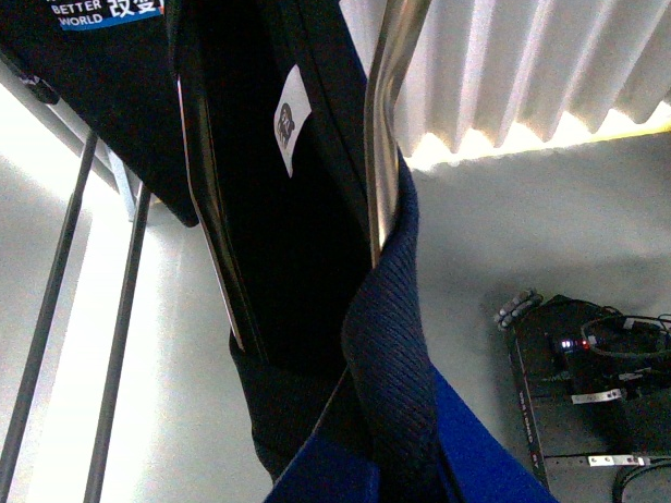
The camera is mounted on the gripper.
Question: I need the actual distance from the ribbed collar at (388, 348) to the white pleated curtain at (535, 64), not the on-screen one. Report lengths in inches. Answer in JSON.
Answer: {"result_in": 58.2}

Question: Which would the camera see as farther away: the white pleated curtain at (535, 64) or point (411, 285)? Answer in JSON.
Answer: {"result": "white pleated curtain at (535, 64)"}

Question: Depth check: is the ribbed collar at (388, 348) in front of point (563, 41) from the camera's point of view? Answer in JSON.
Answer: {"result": true}

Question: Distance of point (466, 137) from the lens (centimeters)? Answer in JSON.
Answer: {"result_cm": 151.1}

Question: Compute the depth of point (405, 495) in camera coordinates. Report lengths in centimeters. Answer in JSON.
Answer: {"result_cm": 6.4}

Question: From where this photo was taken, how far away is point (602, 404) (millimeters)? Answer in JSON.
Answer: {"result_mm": 919}

